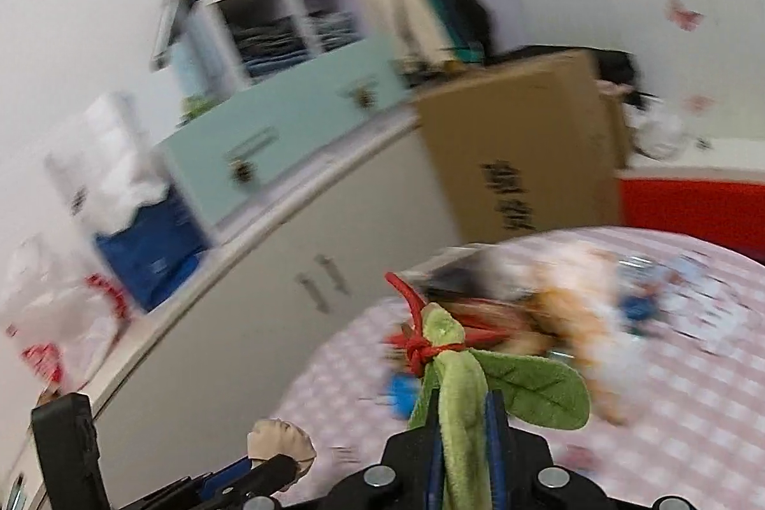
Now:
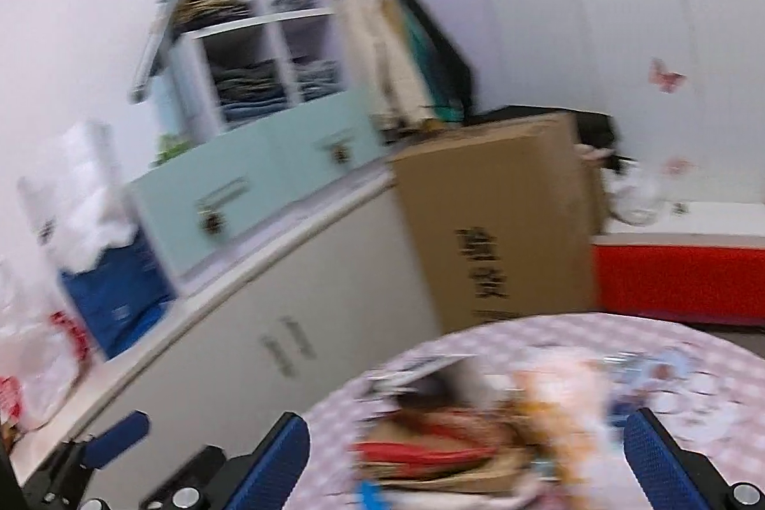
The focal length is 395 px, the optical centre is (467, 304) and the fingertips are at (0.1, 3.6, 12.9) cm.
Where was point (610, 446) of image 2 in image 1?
[619, 330]
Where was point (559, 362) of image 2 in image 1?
[572, 254]
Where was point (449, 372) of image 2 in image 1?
[469, 262]
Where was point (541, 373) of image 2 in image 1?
[554, 262]
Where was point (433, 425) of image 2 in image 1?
[457, 314]
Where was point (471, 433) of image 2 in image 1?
[492, 319]
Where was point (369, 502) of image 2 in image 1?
[400, 399]
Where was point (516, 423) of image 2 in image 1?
[534, 312]
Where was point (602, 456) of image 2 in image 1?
[613, 339]
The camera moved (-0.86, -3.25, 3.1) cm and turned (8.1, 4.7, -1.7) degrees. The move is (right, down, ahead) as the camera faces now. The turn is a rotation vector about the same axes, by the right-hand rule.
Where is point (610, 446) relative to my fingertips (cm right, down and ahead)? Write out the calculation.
In image 1: (619, 330)
Lens distortion: too large to triangulate
Depth by eye ≈ 22.1 cm
Right of the camera ≈ 8.9 cm
Down from the camera ≈ 8.8 cm
Offset = (right, down, depth) - fingertips = (8.9, 8.8, 22.1) - (0.1, 3.6, 12.9) = (8.8, 5.2, 9.2) cm
If I closed now, would that point be between the fingertips? no
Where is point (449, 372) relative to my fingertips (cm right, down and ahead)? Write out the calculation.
In image 1: (469, 262)
Lens distortion: small
Corrected for the turn = (469, 262) rotated by (-8.1, -4.7, 1.7) degrees = (437, 318)
Disparity in y = 318 - 372 = -54 px
Pixels from centre = 318 - 304 = 14 px
Depth = (focal length × move down - pixels from centre × move ahead) / disparity = (395 × (-3.25) - 14 × 3.1) / (-54) = (-1283.75 - 43.4) / (-54) = -1327.15 / (-54) = 24.6 cm
Right of the camera = (x - centre x) × depth / focal length = (449 - 467) × 24.6 / 395 = -1.1 cm
Down from the camera = (y - centre y) × depth / focal length = (372 - 304) × 24.6 / 395 = 4.2 cm
Offset = (right, down, depth) - fingertips = (-1.1, 4.2, 24.6) - (0.1, 3.6, 12.9) = (-1.2, 0.6, 11.7) cm
If I closed now, would that point be between the fingertips? no
